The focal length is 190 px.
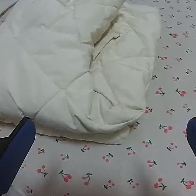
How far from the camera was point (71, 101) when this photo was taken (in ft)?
0.724

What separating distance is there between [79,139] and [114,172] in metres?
0.067

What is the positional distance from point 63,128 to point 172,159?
0.147m

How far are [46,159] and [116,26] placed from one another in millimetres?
251

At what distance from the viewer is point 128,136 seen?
0.262m

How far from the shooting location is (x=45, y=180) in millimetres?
242

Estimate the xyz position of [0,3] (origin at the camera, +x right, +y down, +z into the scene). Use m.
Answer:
(-0.356, -0.319, 0.544)

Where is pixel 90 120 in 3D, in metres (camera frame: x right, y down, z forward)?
(-0.009, 0.026, 0.214)

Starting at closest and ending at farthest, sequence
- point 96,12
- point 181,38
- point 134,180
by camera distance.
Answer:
point 134,180 < point 96,12 < point 181,38

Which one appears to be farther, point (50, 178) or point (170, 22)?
point (170, 22)

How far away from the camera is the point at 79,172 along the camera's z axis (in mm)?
243

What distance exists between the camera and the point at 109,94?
23.8 cm

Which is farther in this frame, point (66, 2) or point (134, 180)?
point (66, 2)

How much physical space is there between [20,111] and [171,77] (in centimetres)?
25.4

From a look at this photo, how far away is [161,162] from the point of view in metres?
0.230

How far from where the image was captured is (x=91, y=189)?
0.227 m

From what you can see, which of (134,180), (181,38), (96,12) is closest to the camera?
(134,180)

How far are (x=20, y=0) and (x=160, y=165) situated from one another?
405 mm

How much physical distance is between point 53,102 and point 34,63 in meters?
0.067

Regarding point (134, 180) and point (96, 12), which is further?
point (96, 12)

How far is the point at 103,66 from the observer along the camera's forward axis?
0.271m

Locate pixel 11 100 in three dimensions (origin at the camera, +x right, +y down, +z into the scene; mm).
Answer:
(-119, 7, 240)

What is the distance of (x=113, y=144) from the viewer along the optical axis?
258 millimetres
